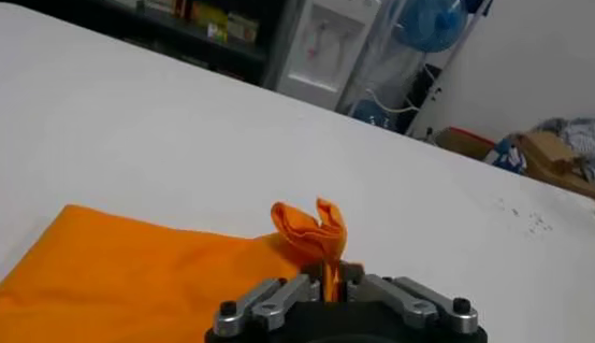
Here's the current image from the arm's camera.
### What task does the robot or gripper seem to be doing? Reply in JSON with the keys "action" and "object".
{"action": "gripping and moving or folding", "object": "orange cloth"}

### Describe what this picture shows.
A gripper is pinching part of an orange cloth on a white table, with a water dispenser, shelves and some clutter in the background.

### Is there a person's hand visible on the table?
No, there is no person's hand on the table.

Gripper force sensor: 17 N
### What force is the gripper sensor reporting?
17 N

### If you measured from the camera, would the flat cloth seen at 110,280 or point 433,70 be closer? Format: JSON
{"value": "flat cloth seen at 110,280"}

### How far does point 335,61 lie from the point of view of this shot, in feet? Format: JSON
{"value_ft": 5.2}

